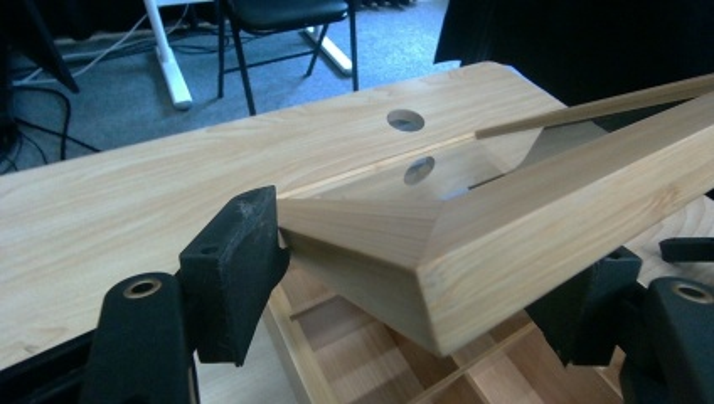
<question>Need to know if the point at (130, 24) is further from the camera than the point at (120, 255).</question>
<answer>Yes.</answer>
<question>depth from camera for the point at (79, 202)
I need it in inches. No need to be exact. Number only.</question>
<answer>13</answer>
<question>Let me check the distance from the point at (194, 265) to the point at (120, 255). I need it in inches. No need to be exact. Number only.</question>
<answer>12</answer>
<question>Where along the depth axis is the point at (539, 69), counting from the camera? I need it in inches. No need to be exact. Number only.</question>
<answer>53</answer>
